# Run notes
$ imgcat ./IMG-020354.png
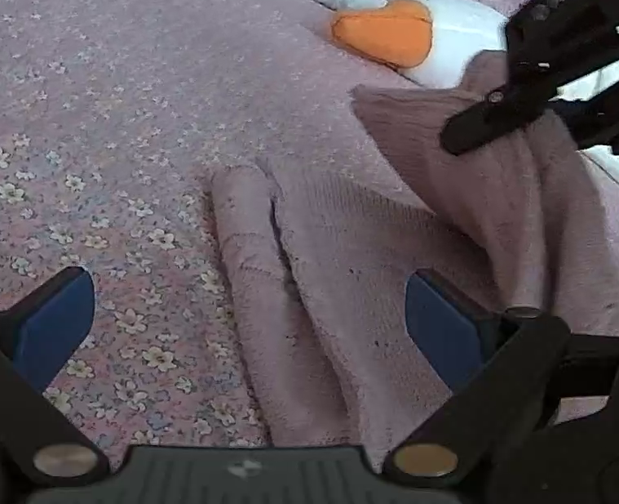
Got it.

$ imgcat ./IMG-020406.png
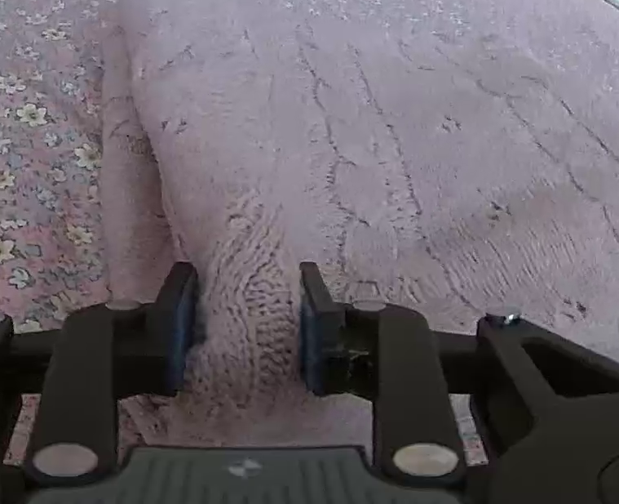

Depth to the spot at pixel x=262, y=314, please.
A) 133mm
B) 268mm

A

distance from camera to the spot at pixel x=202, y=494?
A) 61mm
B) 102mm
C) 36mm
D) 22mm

A

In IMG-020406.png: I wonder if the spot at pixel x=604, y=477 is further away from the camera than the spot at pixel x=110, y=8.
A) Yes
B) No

B

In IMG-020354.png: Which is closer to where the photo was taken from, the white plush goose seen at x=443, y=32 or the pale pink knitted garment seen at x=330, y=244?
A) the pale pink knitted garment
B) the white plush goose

A

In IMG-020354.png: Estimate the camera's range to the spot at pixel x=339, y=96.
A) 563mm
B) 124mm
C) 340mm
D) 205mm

A

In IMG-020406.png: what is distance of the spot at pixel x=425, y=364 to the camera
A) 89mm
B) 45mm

A

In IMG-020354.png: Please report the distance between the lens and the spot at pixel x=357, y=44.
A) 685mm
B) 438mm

A

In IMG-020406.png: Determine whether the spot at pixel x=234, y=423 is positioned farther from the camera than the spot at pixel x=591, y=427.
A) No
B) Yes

B

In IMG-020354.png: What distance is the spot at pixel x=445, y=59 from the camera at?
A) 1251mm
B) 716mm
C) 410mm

B

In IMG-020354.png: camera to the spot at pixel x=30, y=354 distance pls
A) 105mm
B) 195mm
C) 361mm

A

